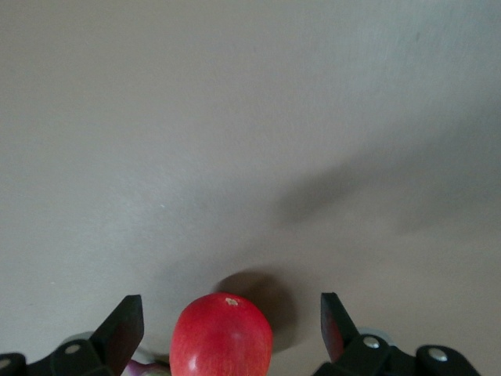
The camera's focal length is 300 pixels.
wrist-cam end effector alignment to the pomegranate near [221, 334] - 1cm left; 4cm down
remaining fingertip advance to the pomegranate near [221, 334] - 4cm
